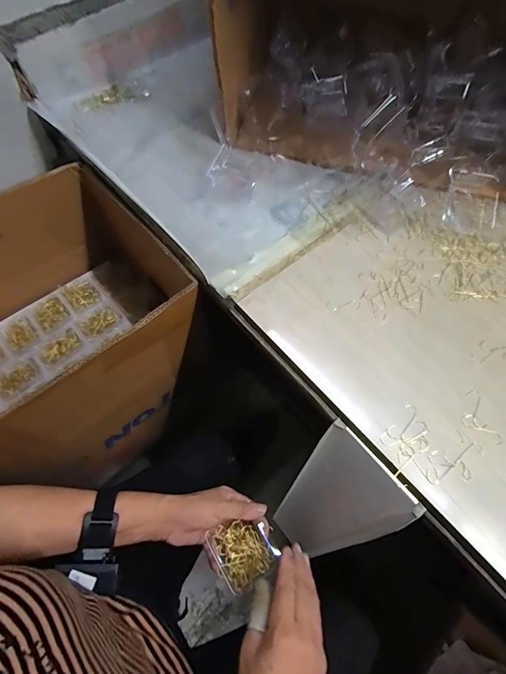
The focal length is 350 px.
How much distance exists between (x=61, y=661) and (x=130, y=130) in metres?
0.64

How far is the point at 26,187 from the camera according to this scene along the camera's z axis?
518 mm

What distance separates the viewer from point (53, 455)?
1.732 feet

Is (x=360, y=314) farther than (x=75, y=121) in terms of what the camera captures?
No

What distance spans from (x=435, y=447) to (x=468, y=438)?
38 millimetres

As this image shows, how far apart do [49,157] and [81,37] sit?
200 millimetres

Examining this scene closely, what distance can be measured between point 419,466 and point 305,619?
18.0cm

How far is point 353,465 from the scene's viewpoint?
1.245 feet

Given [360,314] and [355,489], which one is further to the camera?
[360,314]

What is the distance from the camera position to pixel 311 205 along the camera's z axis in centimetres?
51.3

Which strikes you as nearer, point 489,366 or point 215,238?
point 489,366

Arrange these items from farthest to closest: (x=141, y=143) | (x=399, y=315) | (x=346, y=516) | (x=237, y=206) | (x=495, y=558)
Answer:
1. (x=141, y=143)
2. (x=237, y=206)
3. (x=399, y=315)
4. (x=346, y=516)
5. (x=495, y=558)

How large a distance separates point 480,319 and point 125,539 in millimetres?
493

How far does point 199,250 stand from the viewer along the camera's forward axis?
0.47 meters

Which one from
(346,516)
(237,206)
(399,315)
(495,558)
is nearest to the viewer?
(495,558)

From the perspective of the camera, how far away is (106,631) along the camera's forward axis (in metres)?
0.30

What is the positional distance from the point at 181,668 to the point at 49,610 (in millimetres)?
207

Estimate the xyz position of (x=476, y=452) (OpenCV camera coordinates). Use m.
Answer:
(0.228, 0.117, 0.358)

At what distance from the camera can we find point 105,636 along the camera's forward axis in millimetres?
296

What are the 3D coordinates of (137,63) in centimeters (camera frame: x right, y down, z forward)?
(-20.2, -47.9, 61.6)

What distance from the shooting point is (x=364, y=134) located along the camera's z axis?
0.50 metres

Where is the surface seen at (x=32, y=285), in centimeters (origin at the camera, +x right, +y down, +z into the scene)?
(-40.1, -9.3, 64.1)

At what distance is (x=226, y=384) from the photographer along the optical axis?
107.5 centimetres
